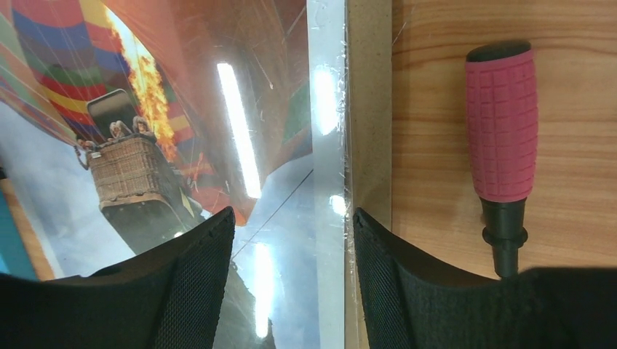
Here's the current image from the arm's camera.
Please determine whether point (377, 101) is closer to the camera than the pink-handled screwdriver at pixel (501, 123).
Nope.

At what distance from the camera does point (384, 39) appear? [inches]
4.7 inches.

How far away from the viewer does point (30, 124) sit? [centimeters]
23.1 centimeters.

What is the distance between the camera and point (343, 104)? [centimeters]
13.7 centimeters.

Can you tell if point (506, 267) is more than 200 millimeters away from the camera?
Nope.

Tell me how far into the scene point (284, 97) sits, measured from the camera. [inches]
5.8 inches.

